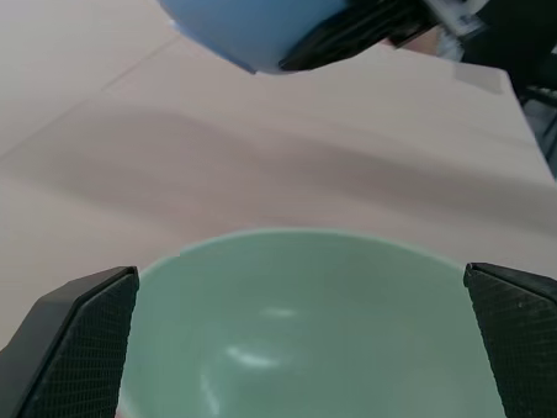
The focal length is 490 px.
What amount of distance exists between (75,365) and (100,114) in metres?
0.356

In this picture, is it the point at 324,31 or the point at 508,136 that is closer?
the point at 324,31

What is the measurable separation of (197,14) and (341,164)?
0.172m

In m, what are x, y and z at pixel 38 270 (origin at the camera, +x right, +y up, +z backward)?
(-0.124, -0.032, -0.243)

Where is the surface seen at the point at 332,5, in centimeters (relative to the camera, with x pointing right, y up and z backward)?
(2.5, 9.6, -23.6)

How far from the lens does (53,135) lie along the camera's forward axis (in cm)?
35.3

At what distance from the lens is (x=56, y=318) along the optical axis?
0.069 meters

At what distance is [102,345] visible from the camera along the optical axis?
78mm

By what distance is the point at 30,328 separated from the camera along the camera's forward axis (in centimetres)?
6.8

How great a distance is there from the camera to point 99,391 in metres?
0.076

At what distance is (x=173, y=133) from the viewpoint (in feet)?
1.241

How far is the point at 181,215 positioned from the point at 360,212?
0.117 m

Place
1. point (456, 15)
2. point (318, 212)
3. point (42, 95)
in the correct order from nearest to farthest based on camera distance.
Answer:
point (456, 15) → point (318, 212) → point (42, 95)

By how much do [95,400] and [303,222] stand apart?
0.779 ft

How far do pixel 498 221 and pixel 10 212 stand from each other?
1.045 feet

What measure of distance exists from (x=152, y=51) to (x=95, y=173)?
245mm

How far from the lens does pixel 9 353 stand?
6.3cm

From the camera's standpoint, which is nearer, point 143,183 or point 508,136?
point 143,183

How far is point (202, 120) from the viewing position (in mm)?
402

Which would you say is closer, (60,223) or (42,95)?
(60,223)

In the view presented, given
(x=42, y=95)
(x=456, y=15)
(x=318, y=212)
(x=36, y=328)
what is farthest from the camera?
(x=42, y=95)

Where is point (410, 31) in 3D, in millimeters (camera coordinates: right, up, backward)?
(68, 91, -256)

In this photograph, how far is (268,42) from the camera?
0.245 metres
